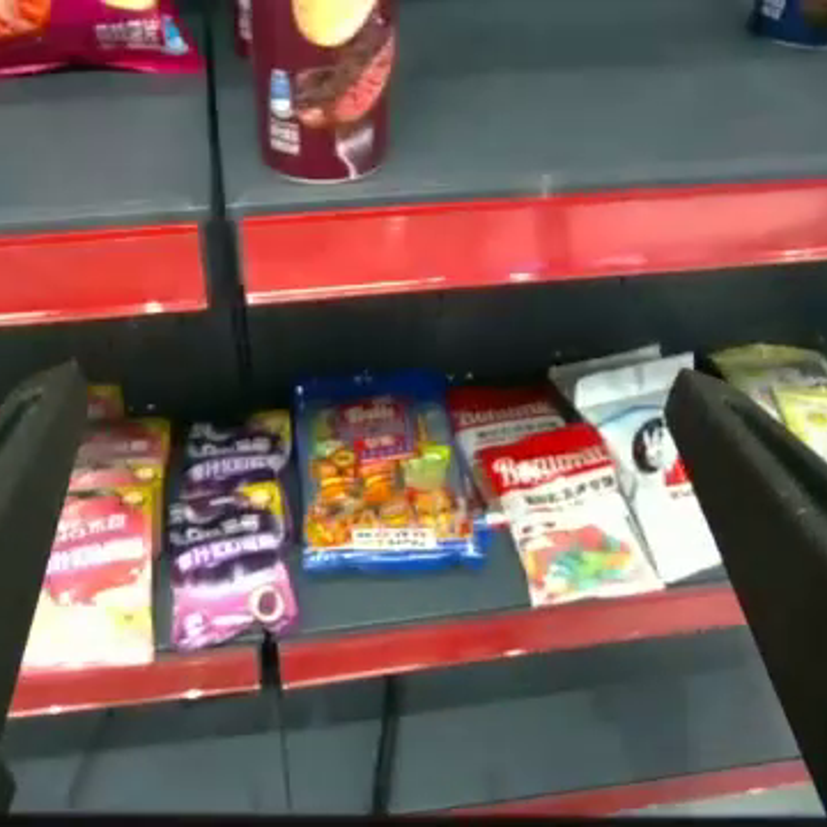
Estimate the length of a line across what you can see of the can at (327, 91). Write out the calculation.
True span ≈ 6.0 cm
Edges: (256, 91), (387, 91)
Span in the image = 387 - 256 = 131 px
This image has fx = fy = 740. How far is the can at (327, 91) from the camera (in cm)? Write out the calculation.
Depth = focal length * true span / span in the image = 740 * 6.0 / 131 = 33.9 cm
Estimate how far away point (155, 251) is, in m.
0.34
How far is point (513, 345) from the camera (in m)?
0.83
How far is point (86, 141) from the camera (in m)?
0.39
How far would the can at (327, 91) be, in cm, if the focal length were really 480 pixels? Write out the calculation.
Depth = focal length * true span / span in the image = 480 * 6.0 / 131 = 22.0 cm
